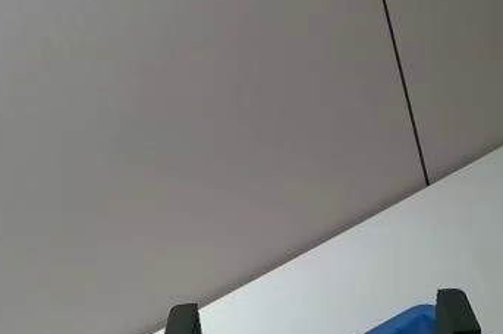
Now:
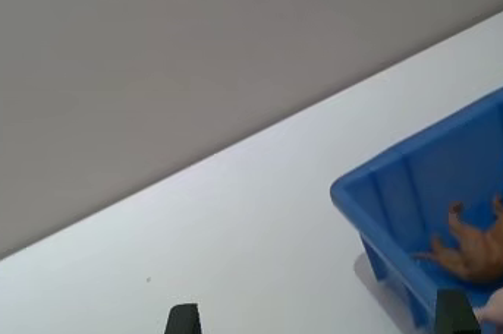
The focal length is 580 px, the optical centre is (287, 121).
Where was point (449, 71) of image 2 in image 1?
[336, 276]
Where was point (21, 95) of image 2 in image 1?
out of view
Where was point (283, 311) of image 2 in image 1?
out of view
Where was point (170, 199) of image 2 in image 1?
out of view
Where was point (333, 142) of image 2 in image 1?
out of view
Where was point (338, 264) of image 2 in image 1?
out of view
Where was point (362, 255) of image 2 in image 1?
out of view
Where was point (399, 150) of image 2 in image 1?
out of view
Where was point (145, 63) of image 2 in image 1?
[2, 278]
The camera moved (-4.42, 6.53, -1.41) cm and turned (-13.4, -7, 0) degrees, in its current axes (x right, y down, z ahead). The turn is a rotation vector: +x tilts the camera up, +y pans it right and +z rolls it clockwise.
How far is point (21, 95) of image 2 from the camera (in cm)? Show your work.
Match in image 1: out of view, so can't triangulate
Estimated depth ≈ 48.9 cm
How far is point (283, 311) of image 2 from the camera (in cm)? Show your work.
Match in image 1: out of view, so can't triangulate
Estimated depth ≈ 37.4 cm
